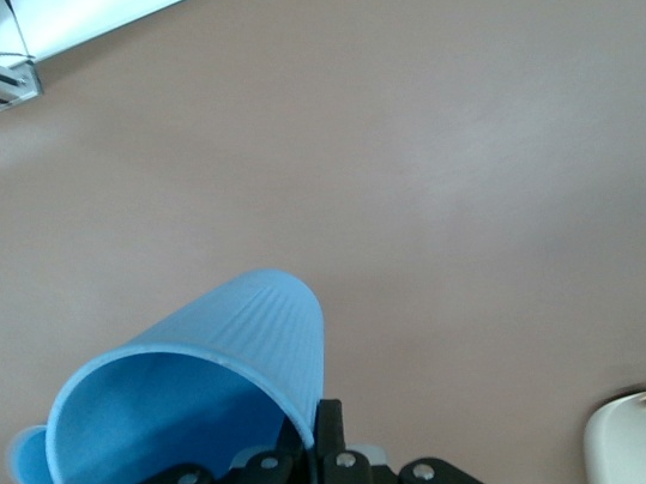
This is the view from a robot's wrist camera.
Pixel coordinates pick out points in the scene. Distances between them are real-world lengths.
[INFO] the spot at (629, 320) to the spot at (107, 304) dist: 644 mm
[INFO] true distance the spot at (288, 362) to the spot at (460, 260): 428 mm
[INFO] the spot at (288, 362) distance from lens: 149 mm
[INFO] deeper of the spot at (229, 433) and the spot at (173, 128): The spot at (173, 128)
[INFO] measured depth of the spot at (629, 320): 513 mm
